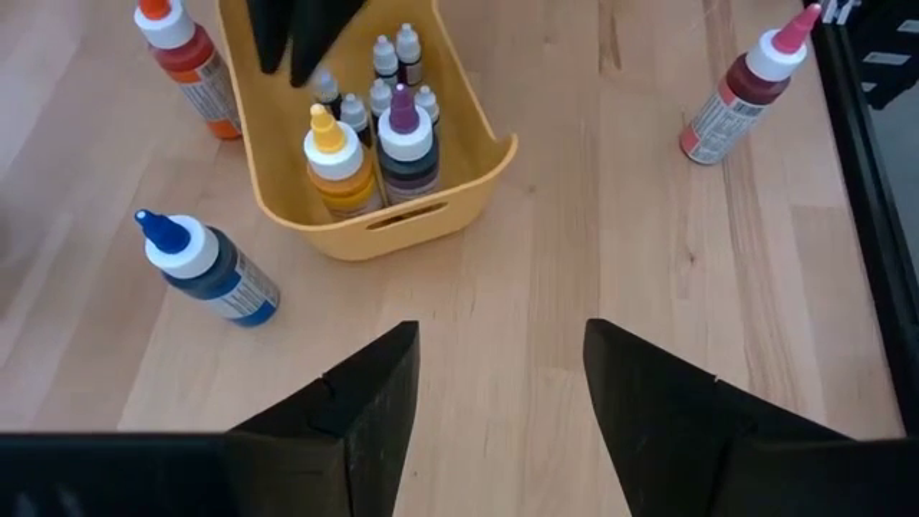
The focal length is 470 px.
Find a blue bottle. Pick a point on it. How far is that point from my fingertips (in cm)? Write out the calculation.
Where the fingertips would meet: at (506, 344), depth: about 11.0 cm
Blue bottle: at (208, 270), depth: about 22.2 cm
Forward = object depth - fingertip depth = 22.2 - 11.0 = 11.2 cm
Right of the fingertips: about -13.3 cm
Down from the fingertips: about -1.6 cm
Distance = sqrt(forward^2 + right^2 + down^2) = sqrt(11.2^2 + (-13.3)^2 + (-1.6)^2) = 17.5 cm
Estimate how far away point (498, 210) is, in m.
0.329
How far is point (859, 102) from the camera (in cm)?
36.7
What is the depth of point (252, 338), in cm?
29.1
